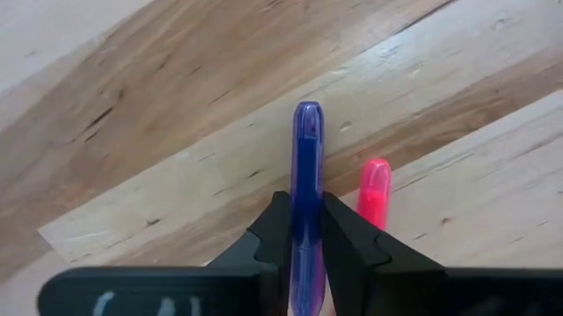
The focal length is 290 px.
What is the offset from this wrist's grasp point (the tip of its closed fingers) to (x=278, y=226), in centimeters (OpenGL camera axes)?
(-1.1, 0.1, 3.3)

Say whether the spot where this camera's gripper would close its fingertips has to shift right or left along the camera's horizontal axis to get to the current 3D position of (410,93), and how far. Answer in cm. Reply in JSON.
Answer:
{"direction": "right", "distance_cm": 2.3}

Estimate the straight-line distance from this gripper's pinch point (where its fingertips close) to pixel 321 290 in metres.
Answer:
0.029

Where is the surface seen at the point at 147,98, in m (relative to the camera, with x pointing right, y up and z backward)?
(-0.035, 0.016, -0.074)

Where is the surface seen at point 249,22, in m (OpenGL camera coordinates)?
(-0.008, 0.033, -0.068)

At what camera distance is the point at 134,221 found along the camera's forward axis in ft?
0.286

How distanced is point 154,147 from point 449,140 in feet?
0.271

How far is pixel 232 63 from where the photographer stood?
7.1 cm

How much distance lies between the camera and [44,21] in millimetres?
67

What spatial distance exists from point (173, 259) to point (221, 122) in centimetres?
5.0

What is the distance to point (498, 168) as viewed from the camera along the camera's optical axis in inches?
3.29

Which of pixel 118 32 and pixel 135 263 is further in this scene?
pixel 135 263

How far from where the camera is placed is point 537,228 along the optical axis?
3.63 inches

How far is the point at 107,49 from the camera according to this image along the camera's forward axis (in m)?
0.069

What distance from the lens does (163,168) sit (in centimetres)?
8.1

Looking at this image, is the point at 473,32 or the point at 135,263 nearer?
the point at 473,32

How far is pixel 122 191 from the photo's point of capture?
0.083 m

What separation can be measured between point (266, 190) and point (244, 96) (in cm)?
2.7

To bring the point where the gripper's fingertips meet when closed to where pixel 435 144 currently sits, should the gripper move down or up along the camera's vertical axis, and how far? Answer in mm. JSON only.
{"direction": "up", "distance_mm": 24}

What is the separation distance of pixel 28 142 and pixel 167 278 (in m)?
0.074

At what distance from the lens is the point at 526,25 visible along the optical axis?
0.069 m

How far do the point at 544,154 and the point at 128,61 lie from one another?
11.7cm

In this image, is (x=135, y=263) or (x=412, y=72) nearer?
(x=412, y=72)

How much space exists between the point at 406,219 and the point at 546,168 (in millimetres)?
43

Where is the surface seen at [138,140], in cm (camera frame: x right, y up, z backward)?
(-4.0, 0.6, -7.8)
